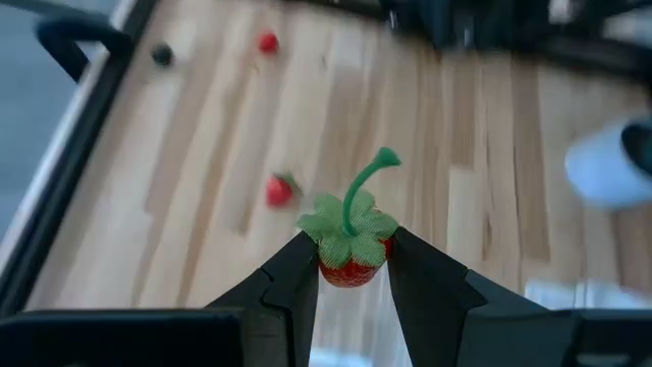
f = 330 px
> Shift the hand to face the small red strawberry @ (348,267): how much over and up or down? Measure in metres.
left by 0.004 m, then down by 0.003 m
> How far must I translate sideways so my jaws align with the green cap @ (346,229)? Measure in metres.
left by 0.004 m
